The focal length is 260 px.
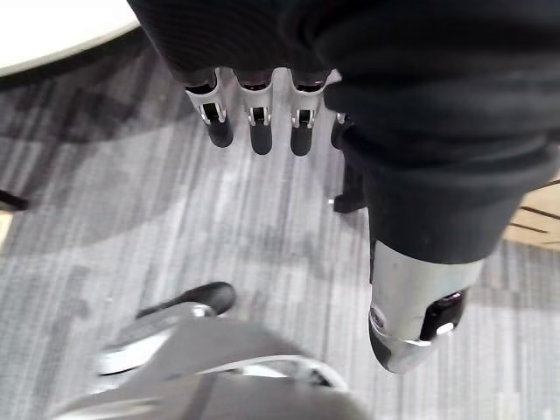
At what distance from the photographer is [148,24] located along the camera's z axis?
72mm

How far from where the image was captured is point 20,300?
1.508 ft

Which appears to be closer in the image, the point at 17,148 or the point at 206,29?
the point at 206,29

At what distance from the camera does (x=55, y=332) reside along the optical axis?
46.6 centimetres

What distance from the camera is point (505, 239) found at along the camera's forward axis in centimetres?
88.8

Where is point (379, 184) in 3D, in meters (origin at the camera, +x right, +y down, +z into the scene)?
(0.024, -0.009, 0.069)

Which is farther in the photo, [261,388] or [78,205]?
[78,205]

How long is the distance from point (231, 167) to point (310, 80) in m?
0.518

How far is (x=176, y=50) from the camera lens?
0.079 metres

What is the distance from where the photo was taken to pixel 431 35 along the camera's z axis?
4.3 centimetres

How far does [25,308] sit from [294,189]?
564 millimetres

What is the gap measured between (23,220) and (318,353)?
2.111ft

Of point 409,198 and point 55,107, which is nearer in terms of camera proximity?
point 409,198

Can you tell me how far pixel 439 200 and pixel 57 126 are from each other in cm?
70.2

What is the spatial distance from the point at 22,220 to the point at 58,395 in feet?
1.037

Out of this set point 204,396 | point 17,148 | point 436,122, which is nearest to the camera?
point 436,122

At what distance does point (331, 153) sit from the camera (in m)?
0.708

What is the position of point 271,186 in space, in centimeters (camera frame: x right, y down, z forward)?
(-3.7, -7.6, 63.9)

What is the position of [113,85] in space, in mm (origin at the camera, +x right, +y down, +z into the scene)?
(-376, -288, 573)

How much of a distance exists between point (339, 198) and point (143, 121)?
0.492 meters

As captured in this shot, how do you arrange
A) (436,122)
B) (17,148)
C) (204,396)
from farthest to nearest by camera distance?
(17,148) > (204,396) > (436,122)

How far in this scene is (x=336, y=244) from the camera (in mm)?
662

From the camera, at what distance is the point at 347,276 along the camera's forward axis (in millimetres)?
656
